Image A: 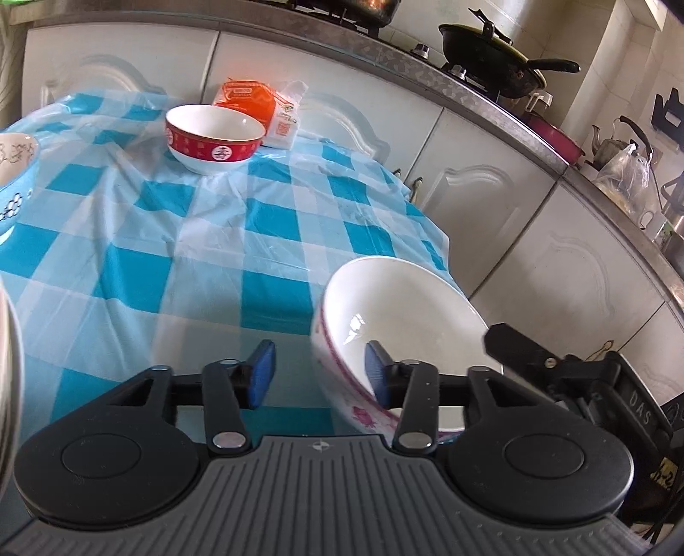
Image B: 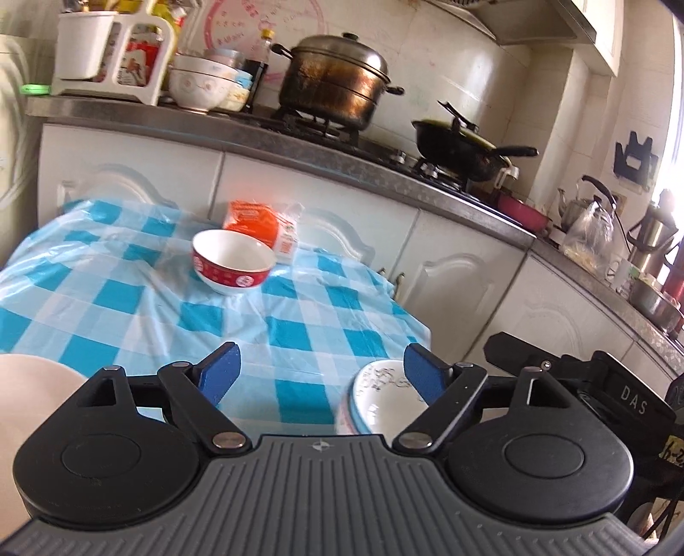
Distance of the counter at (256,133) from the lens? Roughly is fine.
Around 501 millimetres.
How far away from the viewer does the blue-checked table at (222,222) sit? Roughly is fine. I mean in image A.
Around 264 millimetres.
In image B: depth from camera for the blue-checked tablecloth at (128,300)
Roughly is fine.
Around 297 millimetres.
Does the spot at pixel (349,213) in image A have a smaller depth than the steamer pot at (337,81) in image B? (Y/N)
Y.
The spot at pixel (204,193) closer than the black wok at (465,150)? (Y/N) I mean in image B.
Y.
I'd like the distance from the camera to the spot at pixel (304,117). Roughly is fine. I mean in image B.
Around 747 millimetres.
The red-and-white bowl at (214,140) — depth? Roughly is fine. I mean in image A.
Around 262 millimetres.
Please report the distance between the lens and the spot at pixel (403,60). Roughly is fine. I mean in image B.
Around 955 millimetres.
